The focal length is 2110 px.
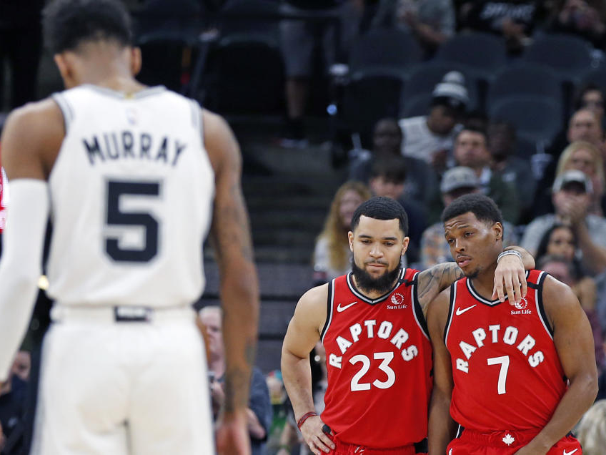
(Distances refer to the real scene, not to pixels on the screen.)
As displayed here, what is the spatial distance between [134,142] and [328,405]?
14.9 ft

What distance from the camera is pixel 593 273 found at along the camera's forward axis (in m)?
16.7

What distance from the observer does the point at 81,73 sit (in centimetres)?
639

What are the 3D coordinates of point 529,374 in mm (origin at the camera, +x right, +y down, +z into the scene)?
(1026, 666, 9578)

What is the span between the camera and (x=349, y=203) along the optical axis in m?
16.6

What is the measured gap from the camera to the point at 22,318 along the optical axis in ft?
19.4

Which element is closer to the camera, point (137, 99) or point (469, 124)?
point (137, 99)

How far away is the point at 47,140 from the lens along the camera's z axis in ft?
19.9

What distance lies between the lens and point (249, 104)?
898 inches

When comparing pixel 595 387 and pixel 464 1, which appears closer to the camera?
pixel 595 387

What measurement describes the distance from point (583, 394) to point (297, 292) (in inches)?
360

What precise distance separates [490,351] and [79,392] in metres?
3.97

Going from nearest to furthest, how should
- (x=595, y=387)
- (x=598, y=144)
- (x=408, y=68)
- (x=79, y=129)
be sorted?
(x=79, y=129) < (x=595, y=387) < (x=598, y=144) < (x=408, y=68)

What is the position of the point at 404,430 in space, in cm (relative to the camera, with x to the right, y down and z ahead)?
(49, 96, 1005)

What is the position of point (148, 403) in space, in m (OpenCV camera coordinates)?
(-0.44, 0.50, 6.02)

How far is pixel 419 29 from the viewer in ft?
82.8

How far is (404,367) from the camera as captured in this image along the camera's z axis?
1009 cm

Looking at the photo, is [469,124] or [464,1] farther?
[464,1]

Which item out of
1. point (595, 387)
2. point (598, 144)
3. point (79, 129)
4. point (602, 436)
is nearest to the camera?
point (79, 129)

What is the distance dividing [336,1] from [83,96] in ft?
55.1

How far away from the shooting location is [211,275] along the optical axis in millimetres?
18843

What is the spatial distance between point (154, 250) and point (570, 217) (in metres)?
11.1

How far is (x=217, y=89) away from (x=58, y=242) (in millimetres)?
16548
